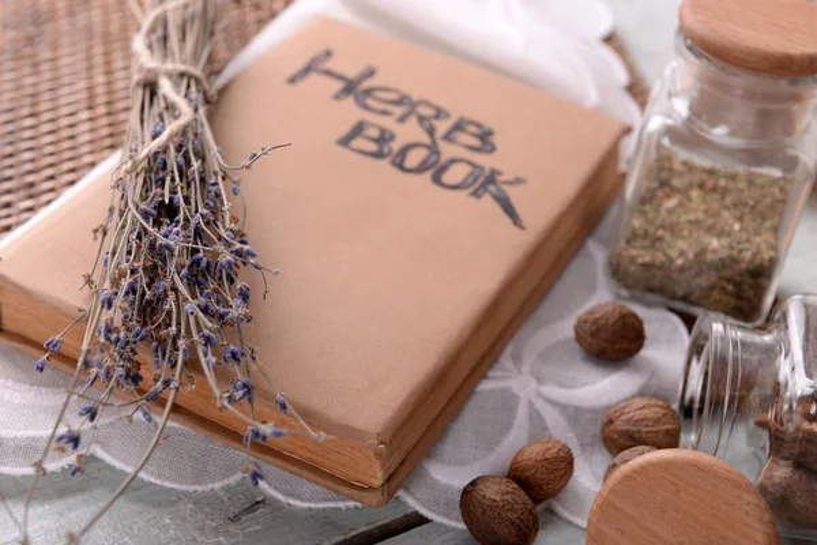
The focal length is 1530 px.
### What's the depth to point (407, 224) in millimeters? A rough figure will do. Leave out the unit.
498

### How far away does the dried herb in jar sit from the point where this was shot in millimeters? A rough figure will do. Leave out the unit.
507

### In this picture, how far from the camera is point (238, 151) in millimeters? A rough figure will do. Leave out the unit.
516

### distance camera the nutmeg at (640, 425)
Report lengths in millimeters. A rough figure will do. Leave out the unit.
471

